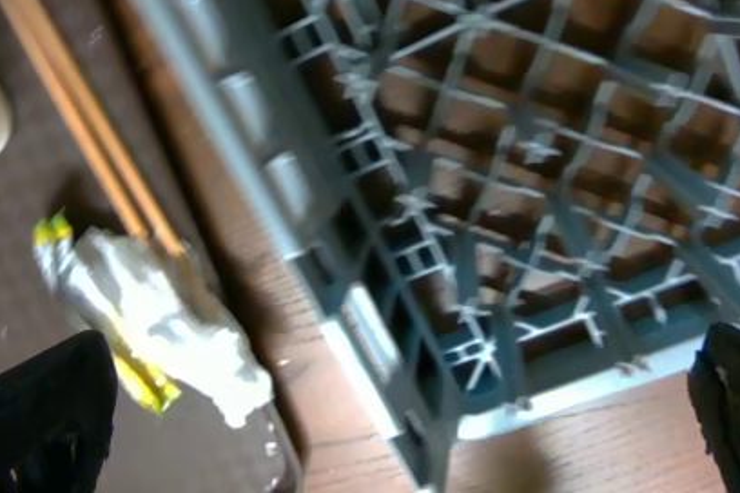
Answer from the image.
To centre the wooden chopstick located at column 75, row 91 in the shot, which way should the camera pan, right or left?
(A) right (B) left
B
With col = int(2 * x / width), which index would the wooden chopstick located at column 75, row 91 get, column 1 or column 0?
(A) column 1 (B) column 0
B
